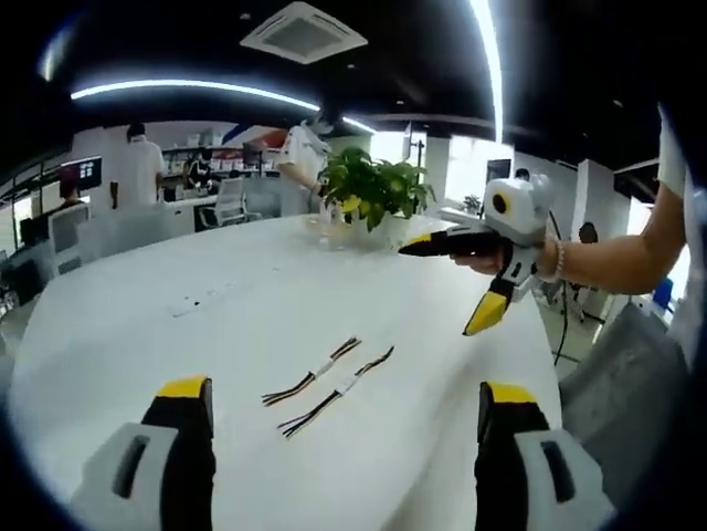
Is the gap between the camera and the round white table at (166,343) smaller than 0.5 meters? Yes or no?
Answer:
Yes.
Can you tell how far the potted green plant at (373,190) is from the camera? Reply in plain English.
Answer:
0.662 meters.
Looking at this photo, what's the depth of the spot at (430,290)? Reply in plain English.
Answer:
Looks like 0.499 meters.
Tell me how far into the scene the spot at (271,445) sits, measured from the camera. Reply in plain English.
Answer:
Somewhere near 0.160 meters.
What's the distance to the spot at (207,352) from the camera position? Reply in plain English.
Answer:
Depth: 0.254 meters.
What is the depth value of the spot at (499,158)? Reply in plain English.
Answer:
Roughly 2.235 meters from the viewpoint.
What's farther from the viewpoint: the spot at (345,330) or the spot at (165,183)? Reply in plain English.
Answer:
It's the spot at (165,183).
